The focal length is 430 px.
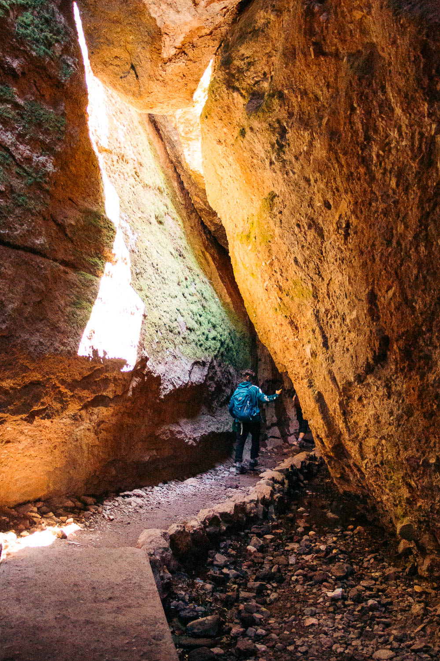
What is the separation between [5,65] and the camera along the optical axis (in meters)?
3.67

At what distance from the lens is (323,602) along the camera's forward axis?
3.43 metres

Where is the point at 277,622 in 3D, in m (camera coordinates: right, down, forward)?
(0.43, 2.17, 3.19)

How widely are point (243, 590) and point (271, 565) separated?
19.9 inches

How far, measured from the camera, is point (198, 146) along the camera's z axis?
279 inches

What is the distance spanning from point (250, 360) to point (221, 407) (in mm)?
1529

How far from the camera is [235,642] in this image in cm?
295

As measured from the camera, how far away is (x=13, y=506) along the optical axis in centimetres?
397

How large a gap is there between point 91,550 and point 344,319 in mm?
2782

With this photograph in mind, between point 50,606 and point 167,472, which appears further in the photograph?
point 167,472

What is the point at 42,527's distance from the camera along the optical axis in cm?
386

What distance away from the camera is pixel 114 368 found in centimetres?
465

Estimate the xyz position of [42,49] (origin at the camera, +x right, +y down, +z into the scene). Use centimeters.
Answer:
(-163, -257, 393)

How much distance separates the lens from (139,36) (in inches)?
180

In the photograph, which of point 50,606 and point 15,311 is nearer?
point 50,606

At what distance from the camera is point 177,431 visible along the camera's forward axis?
5.73 m

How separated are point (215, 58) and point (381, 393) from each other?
13.0 ft

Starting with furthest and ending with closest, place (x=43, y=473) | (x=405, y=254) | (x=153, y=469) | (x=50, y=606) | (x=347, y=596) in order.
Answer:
(x=153, y=469) → (x=43, y=473) → (x=347, y=596) → (x=405, y=254) → (x=50, y=606)

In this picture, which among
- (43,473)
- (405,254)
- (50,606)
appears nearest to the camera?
(50,606)

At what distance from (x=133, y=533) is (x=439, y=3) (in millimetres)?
4676

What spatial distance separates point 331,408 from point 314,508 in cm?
175

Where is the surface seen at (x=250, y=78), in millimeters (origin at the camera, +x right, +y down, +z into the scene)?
(301, -2520, 4282)

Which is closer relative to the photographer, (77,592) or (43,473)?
(77,592)
